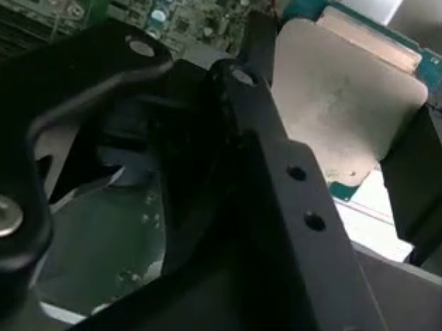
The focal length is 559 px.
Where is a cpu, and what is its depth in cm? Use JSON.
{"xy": [341, 102], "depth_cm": 14.4}
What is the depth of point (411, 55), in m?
0.140
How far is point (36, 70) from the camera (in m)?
0.086
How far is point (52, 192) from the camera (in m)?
0.093
